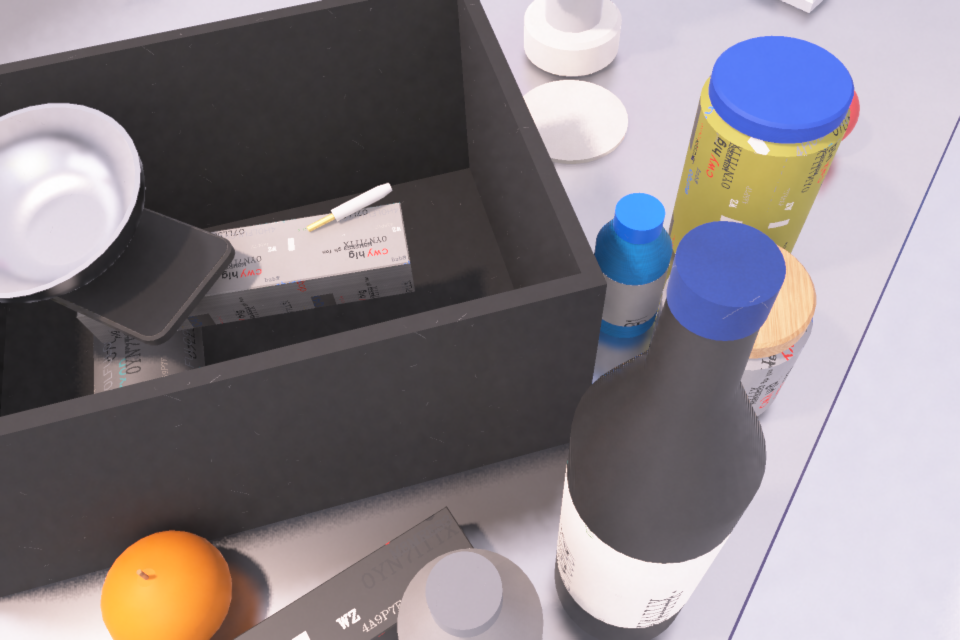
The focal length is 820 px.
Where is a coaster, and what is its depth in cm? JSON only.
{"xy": [577, 120], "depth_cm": 68.1}
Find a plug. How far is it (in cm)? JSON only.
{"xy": [353, 205], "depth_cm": 49.2}
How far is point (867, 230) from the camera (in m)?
0.610
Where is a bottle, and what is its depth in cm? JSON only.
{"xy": [470, 600], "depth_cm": 31.4}
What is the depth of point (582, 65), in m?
0.704
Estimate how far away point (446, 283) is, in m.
0.595
